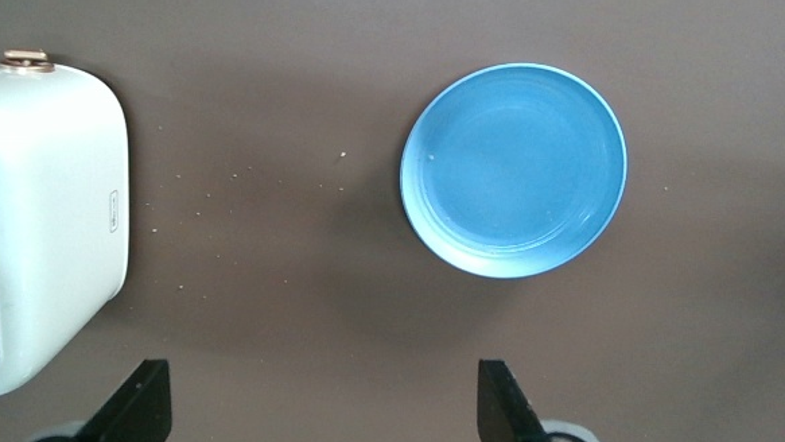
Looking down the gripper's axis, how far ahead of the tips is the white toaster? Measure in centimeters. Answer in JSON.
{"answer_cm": 17}
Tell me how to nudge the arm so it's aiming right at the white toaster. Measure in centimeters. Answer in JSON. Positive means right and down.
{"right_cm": -21, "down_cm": -2}
